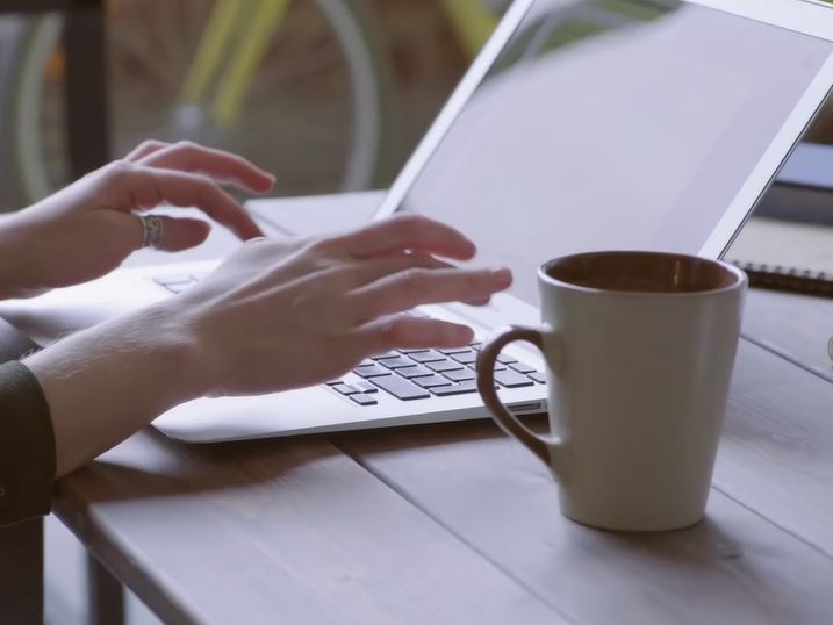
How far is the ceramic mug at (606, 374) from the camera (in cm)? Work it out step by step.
Edge pixels: (610, 251), (610, 530)
Physical span ≈ 13.6 cm
Apparent span = 530 - 251 = 279 px
Focal length ≈ 3230 px
Depth = focal length × physical span / apparent span = 3230 × 13.6 / 279 = 157.4 cm
